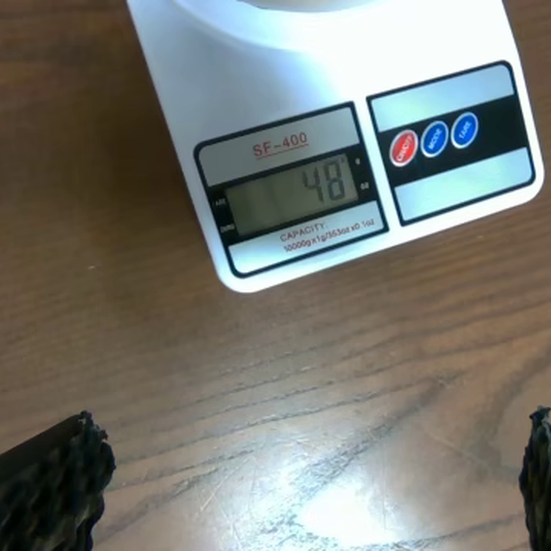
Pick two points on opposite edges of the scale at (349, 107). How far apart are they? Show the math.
Actual span ≈ 15.1 cm
Edges: (177, 150), (513, 42)
Apparent span = √((513 − 177)² + (150 − 42)²) = 353 px
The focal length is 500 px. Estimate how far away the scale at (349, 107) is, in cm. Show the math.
Depth = focal length × actual span ÷ apparent span = 500 × 15.1 ÷ 353 = 21.4 cm
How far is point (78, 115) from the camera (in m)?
0.204
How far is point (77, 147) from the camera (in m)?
0.204
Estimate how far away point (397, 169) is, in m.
0.209
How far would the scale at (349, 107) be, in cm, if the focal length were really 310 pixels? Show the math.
Depth = focal length × actual span ÷ apparent span = 310 × 15.1 ÷ 353 = 13.3 cm
